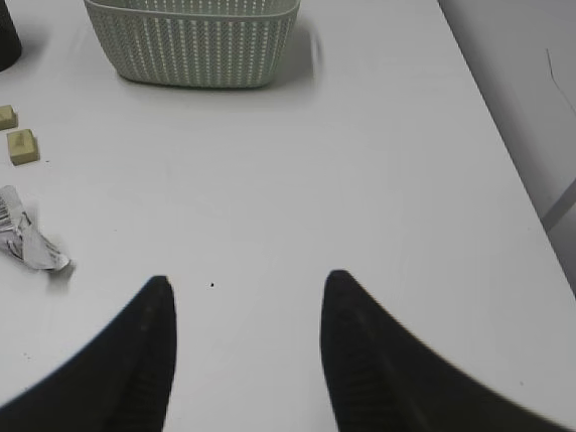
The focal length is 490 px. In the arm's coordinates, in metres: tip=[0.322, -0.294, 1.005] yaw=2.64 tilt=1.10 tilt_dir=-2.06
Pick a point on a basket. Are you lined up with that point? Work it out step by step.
Basket: pixel (180, 34)
Where the gripper would land, going straight down: below the image
Error right in the image ~ -0.059 m
Error up in the image ~ 0.350 m
Image right, in the arm's axes = (cos(yaw), sin(yaw)) = (cos(2.64), sin(2.64)) = (-0.877, 0.481)
Image up, in the arm's axes = (-sin(yaw), cos(yaw)) = (-0.481, -0.877)
Move = error right * image right + error up * image up = -0.059 * (-0.877, 0.481) + 0.350 * (-0.481, -0.877) = (-0.117, -0.335) m
Target = tip + move = (0.322, -0.294) + (-0.117, -0.335) = (0.205, -0.629) m
Distance to move = sqrt((-0.117)**2 + (-0.335)**2) = 0.355 m
Lined up (within 0.02 m)? 0.355 >= 0.02, so no
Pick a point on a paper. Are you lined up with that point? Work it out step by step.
Paper: pixel (15, 236)
Where the gripper would land, going straight down: below the image
Error right in the image ~ -0.179 m
Error up in the image ~ 0.168 m
Image right, in the arm's axes = (cos(yaw), sin(yaw)) = (cos(2.64), sin(2.64)) = (-0.877, 0.481)
Image up, in the arm's axes = (-sin(yaw), cos(yaw)) = (-0.481, -0.877)
Move = error right * image right + error up * image up = -0.179 * (-0.877, 0.481) + 0.168 * (-0.481, -0.877) = (0.076, -0.233) m
Target = tip + move = (0.322, -0.294) + (0.076, -0.233) = (0.398, -0.527) m
Distance to move = sqrt(0.076**2 + (-0.233)**2) = 0.245 m
Lined up (within 0.02 m)? 0.245 >= 0.02, so no
